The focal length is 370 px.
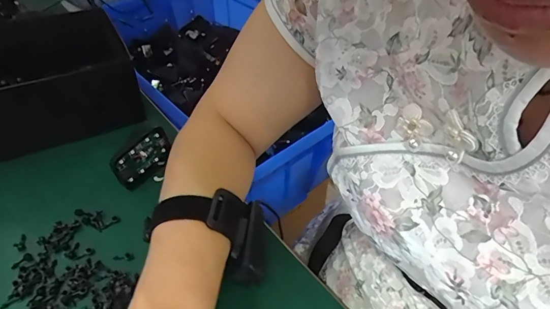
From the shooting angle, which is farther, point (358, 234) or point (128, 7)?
point (128, 7)

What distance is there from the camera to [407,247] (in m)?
0.229

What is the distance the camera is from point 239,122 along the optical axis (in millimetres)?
333

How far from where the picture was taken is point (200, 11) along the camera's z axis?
0.890 m

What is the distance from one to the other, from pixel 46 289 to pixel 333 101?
0.928 feet

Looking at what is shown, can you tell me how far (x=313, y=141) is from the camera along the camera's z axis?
0.499 meters

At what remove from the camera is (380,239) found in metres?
0.251

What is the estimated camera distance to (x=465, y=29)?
0.569 ft

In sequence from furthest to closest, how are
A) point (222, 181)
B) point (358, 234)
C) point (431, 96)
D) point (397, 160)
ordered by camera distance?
1. point (358, 234)
2. point (222, 181)
3. point (397, 160)
4. point (431, 96)

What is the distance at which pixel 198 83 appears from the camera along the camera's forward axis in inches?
30.31

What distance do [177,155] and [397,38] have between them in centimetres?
21.0

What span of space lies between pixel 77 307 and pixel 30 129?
23.2 cm

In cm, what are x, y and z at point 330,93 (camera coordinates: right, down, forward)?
(3.8, -4.2, 25.2)

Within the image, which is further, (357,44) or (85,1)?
(85,1)

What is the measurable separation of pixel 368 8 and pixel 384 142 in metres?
0.082

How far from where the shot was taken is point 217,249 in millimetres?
267

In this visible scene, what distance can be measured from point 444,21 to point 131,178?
0.330 meters

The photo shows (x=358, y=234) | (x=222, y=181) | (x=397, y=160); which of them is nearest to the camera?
(x=397, y=160)

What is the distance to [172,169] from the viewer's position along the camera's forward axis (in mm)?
323

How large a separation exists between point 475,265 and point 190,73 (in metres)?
0.685

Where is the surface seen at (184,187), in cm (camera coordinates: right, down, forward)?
(-7.9, 2.9, 32.0)

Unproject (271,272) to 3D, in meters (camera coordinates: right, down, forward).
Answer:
(-0.003, 0.104, 0.322)

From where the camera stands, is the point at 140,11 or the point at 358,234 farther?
the point at 140,11
